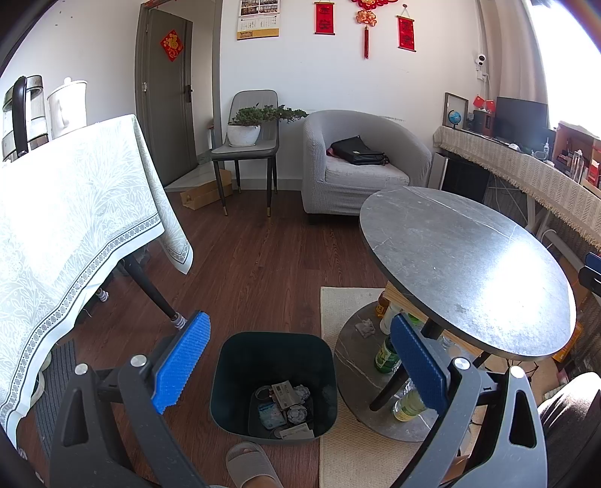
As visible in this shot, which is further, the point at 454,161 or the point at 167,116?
the point at 167,116

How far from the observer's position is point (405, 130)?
1.22m

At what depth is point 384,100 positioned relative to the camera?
4.555ft

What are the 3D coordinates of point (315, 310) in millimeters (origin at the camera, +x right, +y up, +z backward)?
(66, -236, -863)

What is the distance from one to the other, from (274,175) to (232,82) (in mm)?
845

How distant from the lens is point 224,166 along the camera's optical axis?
1803 millimetres

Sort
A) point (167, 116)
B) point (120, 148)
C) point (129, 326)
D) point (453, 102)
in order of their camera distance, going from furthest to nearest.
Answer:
point (167, 116) → point (453, 102) → point (129, 326) → point (120, 148)

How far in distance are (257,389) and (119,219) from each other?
575 millimetres

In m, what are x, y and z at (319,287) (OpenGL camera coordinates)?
(0.090, -0.164, -0.963)

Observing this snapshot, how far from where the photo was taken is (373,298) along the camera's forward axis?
2.981 ft

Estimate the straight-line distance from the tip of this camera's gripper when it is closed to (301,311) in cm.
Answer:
75.6

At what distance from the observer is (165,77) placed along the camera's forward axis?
5.221 ft

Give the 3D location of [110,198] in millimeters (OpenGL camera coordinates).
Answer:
(-366, 98, -333)

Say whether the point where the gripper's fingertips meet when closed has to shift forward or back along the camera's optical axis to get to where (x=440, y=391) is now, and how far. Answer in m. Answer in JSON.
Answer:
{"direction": "back", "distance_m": 0.072}

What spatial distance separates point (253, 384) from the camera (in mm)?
568

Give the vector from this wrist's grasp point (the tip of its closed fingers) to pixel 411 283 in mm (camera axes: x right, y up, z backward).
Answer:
(128, -4, -106)

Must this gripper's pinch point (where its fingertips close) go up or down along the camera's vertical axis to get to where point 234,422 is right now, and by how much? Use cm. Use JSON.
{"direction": "down", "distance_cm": 36.6}

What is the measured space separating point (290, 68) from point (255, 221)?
46.11 inches

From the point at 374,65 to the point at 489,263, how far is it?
1.70 metres

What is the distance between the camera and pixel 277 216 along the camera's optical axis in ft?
4.85

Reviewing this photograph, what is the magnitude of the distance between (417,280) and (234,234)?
3.876 ft

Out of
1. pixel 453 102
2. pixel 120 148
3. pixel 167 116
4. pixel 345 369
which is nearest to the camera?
pixel 120 148

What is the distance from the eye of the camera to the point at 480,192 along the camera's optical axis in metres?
1.40

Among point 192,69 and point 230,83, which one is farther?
point 192,69

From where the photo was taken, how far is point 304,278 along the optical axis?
101.0 cm

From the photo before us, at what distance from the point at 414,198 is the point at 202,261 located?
3.246 feet
